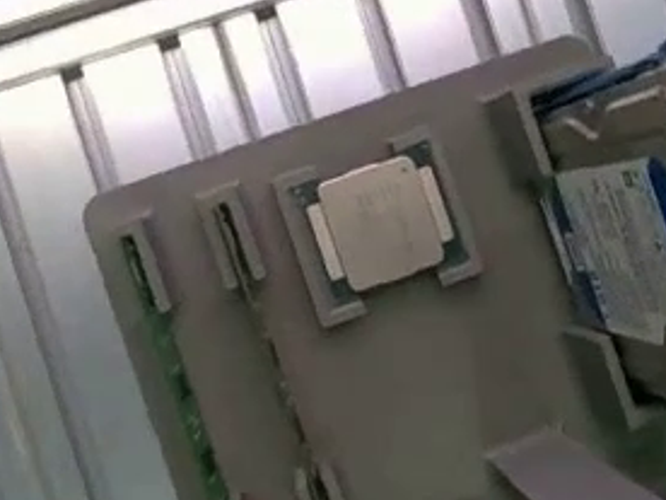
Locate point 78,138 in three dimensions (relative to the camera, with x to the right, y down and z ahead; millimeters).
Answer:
(-100, -44, 366)

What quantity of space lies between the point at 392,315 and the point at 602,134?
0.115m

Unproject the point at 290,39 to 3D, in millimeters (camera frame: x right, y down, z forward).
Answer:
(-17, -83, 372)

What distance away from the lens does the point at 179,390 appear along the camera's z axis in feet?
1.125

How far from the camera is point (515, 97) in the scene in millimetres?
334

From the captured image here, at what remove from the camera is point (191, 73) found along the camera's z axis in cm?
37.0

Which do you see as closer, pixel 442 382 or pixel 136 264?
pixel 136 264

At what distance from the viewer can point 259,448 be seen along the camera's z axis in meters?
0.364

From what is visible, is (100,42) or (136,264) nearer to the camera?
(136,264)

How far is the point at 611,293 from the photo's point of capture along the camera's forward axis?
1.077 ft

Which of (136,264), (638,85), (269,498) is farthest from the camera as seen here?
(269,498)

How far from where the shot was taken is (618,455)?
379 millimetres

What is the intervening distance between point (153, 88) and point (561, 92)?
15.4cm

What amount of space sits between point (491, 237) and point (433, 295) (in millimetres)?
32

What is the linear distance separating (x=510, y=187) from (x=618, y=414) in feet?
0.303

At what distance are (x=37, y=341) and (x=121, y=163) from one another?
77 millimetres

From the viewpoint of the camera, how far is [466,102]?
37.1 cm

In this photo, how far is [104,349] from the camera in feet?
1.200

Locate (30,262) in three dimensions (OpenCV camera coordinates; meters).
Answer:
(-0.120, 0.005, 0.369)

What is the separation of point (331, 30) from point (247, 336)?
124 mm

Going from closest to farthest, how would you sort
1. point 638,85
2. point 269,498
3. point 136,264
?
1. point 638,85
2. point 136,264
3. point 269,498

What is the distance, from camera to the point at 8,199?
1.209ft

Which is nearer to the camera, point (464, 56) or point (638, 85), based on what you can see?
point (638, 85)
